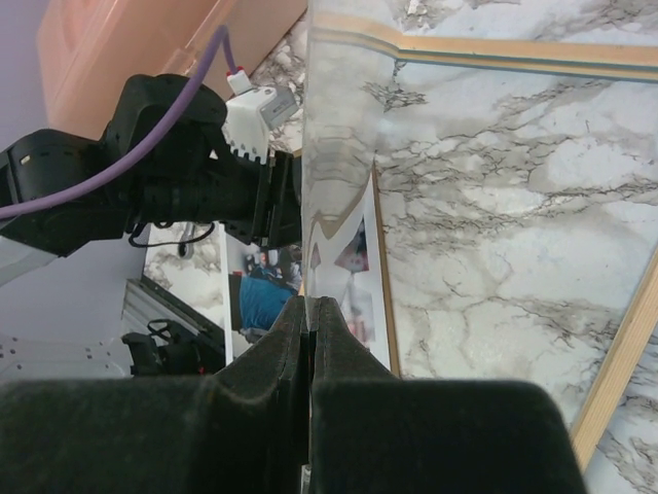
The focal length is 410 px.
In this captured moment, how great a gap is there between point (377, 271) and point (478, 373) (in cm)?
15.0

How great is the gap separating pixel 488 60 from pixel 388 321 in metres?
0.290

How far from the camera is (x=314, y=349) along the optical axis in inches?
3.67

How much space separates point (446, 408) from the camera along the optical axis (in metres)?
0.032

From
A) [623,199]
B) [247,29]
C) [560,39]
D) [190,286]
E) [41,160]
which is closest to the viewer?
[41,160]

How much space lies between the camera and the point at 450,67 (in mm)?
421

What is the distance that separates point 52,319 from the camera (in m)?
0.781

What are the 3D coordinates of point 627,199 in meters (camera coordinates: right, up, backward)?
(0.240, 0.041, -0.323)

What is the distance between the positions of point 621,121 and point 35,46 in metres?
0.817

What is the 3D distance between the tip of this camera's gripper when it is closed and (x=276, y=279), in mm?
428

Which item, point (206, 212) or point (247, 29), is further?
point (247, 29)

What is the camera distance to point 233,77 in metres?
0.388

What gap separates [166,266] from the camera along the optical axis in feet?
2.532

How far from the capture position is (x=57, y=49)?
57.2 cm

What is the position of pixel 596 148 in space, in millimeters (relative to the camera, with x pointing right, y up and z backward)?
(224, 85, -338)

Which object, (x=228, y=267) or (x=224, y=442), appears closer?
(x=224, y=442)

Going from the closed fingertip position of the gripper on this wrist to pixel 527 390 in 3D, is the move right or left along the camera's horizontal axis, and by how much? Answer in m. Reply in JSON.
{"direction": "right", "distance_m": 0.022}

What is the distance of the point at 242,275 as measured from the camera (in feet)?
2.025

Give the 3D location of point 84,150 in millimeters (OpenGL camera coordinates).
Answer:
(-188, 75, -304)

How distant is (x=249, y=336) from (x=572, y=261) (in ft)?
1.425

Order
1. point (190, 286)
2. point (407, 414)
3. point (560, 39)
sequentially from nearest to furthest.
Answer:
point (407, 414) → point (560, 39) → point (190, 286)

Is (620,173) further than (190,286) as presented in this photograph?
No

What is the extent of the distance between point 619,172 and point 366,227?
0.249 meters

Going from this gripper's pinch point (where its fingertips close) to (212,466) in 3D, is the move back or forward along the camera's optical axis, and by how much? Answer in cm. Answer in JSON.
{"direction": "back", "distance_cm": 11.5}

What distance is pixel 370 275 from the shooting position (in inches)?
18.53

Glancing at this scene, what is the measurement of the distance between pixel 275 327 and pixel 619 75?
1.230ft

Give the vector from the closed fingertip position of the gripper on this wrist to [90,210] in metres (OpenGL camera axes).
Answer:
(-0.167, 0.047, -0.138)
